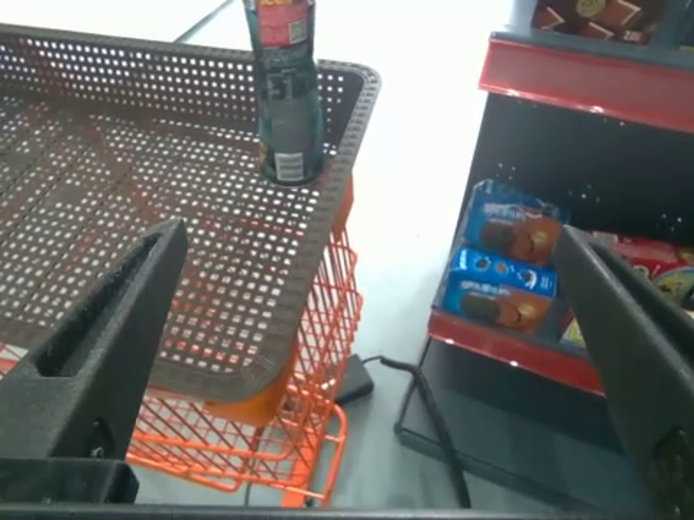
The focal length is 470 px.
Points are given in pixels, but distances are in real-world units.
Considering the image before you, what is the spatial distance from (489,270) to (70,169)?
49.4cm

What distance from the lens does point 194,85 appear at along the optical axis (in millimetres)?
506

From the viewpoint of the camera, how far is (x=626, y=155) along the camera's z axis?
2.184 feet

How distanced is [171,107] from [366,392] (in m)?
0.713

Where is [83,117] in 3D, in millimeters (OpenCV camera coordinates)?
(-295, -159, 524)

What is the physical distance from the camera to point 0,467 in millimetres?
61

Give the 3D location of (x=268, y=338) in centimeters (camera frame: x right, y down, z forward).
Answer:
(-4.7, 4.7, 28.6)

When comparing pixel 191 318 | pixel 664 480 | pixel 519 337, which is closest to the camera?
pixel 664 480

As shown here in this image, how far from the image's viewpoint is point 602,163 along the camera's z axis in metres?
0.692

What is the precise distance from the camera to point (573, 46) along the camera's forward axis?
14.55 inches

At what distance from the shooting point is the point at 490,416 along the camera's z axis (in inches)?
37.05

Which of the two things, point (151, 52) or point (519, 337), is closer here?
point (151, 52)

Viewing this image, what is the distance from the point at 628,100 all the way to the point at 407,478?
2.577 ft

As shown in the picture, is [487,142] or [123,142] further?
[487,142]

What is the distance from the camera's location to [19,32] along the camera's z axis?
502 millimetres

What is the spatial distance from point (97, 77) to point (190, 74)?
0.368 ft

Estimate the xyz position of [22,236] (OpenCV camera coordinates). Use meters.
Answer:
(-0.290, -0.021, 0.415)

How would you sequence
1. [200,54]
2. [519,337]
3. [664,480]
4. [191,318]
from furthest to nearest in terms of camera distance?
[519,337] → [200,54] → [191,318] → [664,480]

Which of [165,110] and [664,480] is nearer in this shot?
[664,480]

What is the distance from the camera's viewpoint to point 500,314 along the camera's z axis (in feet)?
2.116

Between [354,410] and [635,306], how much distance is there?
952 millimetres

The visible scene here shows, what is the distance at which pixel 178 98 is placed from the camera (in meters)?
0.519

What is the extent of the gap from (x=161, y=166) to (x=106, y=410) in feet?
1.433
